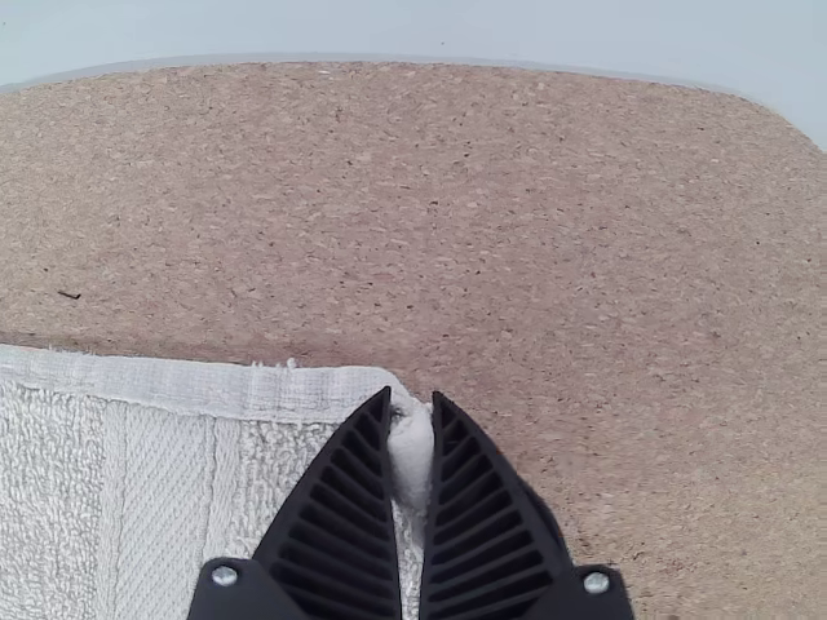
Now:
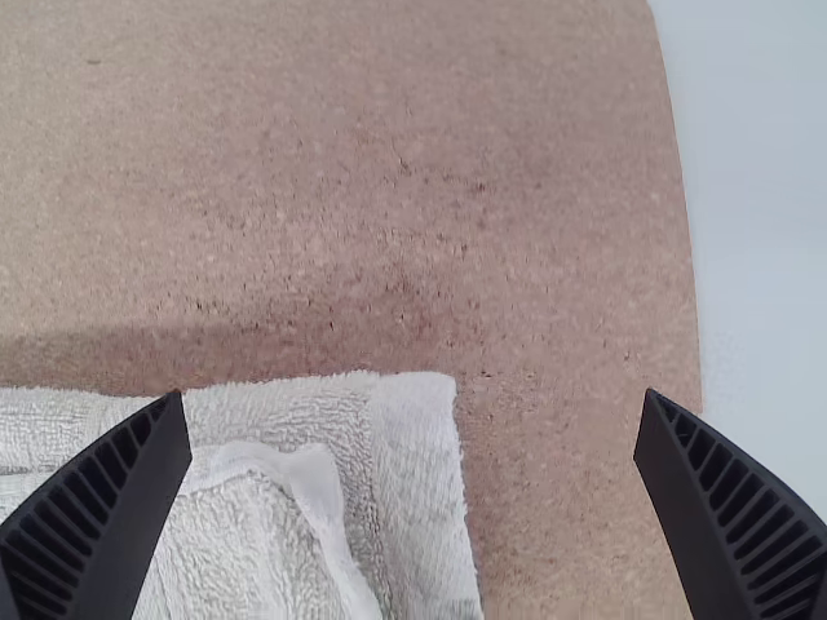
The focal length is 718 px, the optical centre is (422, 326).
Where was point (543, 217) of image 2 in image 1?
[744, 597]
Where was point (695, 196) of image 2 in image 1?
out of view
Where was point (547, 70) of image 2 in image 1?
[766, 377]
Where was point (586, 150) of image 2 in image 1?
[798, 497]
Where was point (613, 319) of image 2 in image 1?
out of view
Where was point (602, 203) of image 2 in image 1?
[806, 565]
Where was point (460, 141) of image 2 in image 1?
[659, 503]
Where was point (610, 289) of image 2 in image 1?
out of view
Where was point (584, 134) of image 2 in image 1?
[799, 475]
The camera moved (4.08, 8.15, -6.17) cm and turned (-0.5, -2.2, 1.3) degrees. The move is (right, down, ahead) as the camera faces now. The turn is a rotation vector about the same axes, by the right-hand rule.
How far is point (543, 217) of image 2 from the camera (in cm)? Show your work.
Match in image 1: (744, 597)
Lens distortion: too large to triangulate
Depth ~ 18.2 cm
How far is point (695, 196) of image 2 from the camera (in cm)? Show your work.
Match in image 1: out of view, so can't triangulate
Depth ~ 18.5 cm
